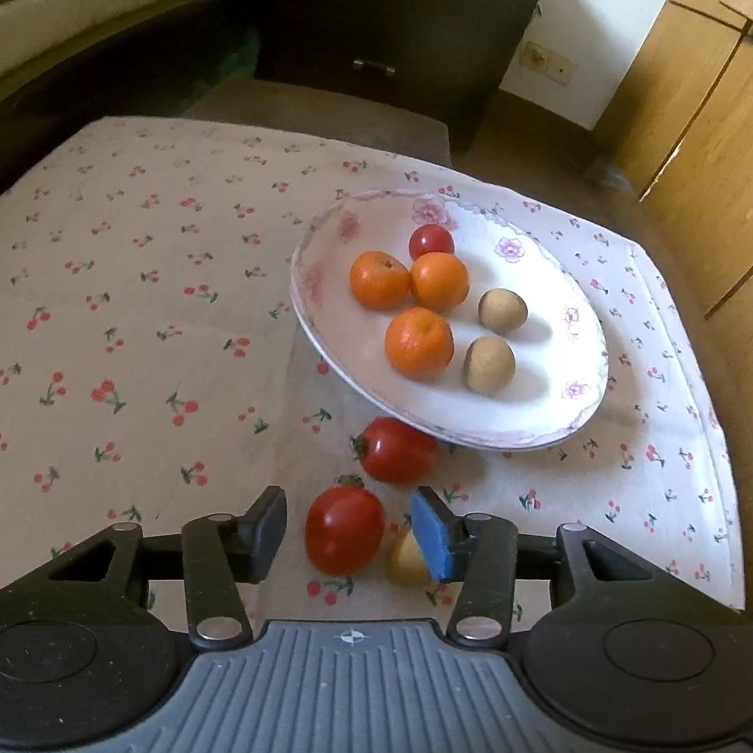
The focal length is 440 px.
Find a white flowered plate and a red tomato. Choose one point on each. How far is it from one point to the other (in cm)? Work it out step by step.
White flowered plate: pixel (557, 388), depth ≈ 22.5 cm
Red tomato: pixel (345, 526), depth ≈ 15.1 cm
Gap across the image ≈ 12.7 cm
Depth gap = 22.5 - 15.1 = 7.4 cm
Total distance = sqrt(gap across the image^2 + depth gap^2) = sqrt(12.7^2 + 7.4^2) = 14.7 cm
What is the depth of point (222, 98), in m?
0.37
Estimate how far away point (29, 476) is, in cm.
15.2
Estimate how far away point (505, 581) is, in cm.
7.2
